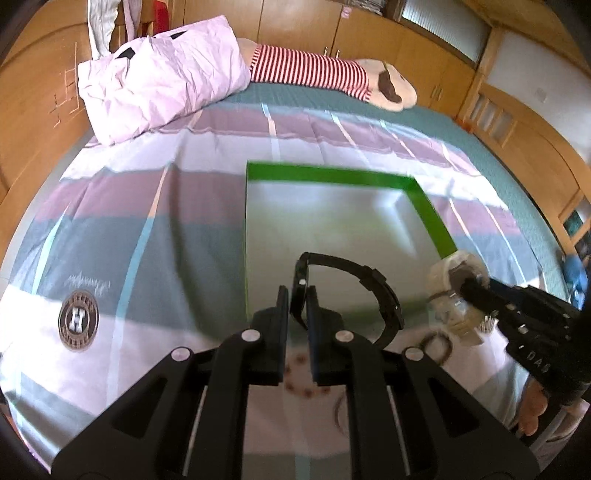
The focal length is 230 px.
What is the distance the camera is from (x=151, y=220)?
0.282 meters

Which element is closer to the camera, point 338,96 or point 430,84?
point 338,96

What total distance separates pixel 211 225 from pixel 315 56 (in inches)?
36.06

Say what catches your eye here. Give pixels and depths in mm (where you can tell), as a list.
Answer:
- white watch (441,283): 128 mm
- green-rimmed tray (332,176): 319 mm
- striped plush toy (314,72): 761 mm
- pink pillow (163,74): 373 mm
- black watch (355,292): 269 mm
- round metal badge (78,319)

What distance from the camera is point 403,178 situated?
0.337 m

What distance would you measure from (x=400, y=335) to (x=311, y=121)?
1.776 feet

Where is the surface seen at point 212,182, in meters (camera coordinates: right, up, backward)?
(-0.137, 0.088, -0.351)

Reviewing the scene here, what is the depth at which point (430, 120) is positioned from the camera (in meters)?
0.920

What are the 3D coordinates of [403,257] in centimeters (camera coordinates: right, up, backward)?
(16.6, -3.4, -32.0)

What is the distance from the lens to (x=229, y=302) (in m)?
0.237

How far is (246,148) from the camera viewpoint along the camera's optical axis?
0.425m

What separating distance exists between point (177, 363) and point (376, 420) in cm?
6.3

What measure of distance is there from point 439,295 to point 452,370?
20.4cm

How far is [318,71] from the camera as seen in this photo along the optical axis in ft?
2.497

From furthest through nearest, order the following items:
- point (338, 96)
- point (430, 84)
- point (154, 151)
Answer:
point (430, 84) → point (338, 96) → point (154, 151)

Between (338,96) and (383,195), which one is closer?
(383,195)

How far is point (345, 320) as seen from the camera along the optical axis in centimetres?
24.5

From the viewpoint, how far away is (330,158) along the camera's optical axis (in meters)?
0.454
